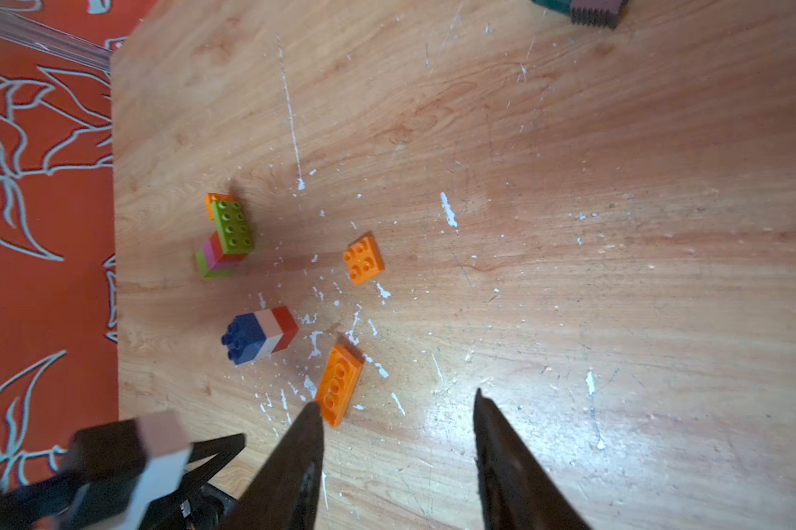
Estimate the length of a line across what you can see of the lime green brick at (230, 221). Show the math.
Real size ~ 6.5 cm
Edges: (225, 201), (239, 254)
Apparent size = sqrt((239 - 225)**2 + (254 - 201)**2) = 55 px
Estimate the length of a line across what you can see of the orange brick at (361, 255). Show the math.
Real size ~ 3.2 cm
Edges: (356, 243), (370, 278)
Apparent size = sqrt((370 - 356)**2 + (278 - 243)**2) = 38 px
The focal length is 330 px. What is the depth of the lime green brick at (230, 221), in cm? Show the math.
Depth = focal length * real size / apparent size = 330 * 6.5 / 55 = 39.0 cm
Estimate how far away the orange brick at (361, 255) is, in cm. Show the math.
Depth = focal length * real size / apparent size = 330 * 3.2 / 38 = 27.8 cm
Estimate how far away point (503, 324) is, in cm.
22.9
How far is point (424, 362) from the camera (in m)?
0.264
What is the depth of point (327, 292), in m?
0.326
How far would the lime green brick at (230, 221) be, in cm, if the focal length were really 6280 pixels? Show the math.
Depth = focal length * real size / apparent size = 6280 * 6.5 / 55 = 742.2 cm
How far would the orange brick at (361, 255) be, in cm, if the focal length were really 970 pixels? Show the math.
Depth = focal length * real size / apparent size = 970 * 3.2 / 38 = 81.7 cm
